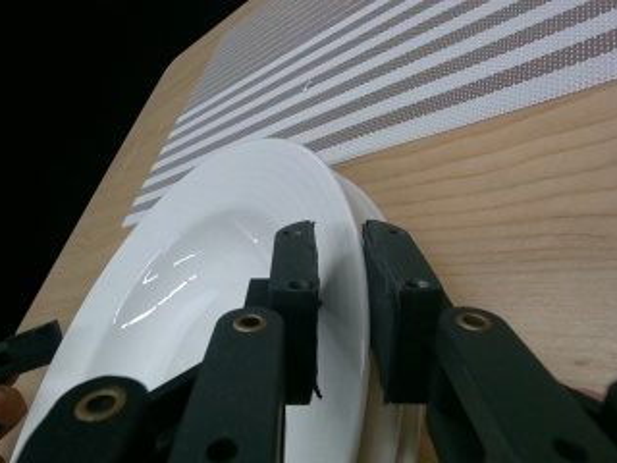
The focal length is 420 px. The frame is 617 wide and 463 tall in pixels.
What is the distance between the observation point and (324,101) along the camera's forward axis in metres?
0.276

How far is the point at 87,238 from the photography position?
49.7 cm

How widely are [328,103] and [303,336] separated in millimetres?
223

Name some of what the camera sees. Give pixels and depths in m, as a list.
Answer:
- top plate (224, 222): 0.184 m

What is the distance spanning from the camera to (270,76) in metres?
0.363

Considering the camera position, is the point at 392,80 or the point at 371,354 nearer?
the point at 371,354

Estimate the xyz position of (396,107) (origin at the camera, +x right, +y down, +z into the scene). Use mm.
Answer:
(46, -66, 222)

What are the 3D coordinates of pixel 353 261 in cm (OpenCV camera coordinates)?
(1.0, 0.6, 9.0)

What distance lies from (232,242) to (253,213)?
25mm

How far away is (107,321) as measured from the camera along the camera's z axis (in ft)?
0.723

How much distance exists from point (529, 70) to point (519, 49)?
16mm

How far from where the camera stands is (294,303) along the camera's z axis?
0.074 meters

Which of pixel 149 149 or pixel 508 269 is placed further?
pixel 149 149

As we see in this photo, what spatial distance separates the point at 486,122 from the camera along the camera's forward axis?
0.176m

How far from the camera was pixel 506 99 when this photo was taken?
0.176 meters

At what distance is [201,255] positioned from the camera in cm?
20.2

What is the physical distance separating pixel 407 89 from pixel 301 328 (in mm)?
184
